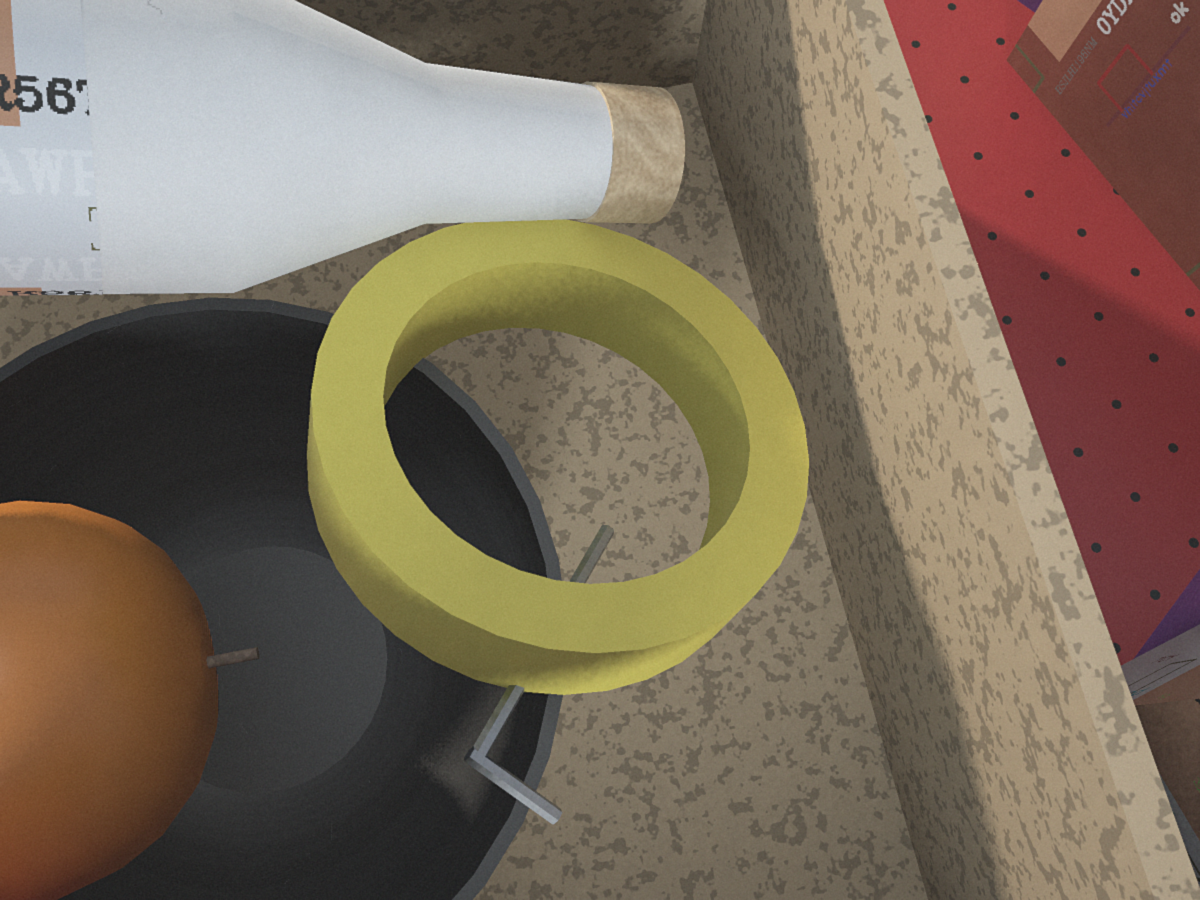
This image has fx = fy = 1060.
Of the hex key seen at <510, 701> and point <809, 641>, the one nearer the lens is the hex key seen at <510, 701>.
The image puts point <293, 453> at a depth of 0.276 m.
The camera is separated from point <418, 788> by 0.255 m.
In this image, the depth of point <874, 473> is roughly 0.236 m.
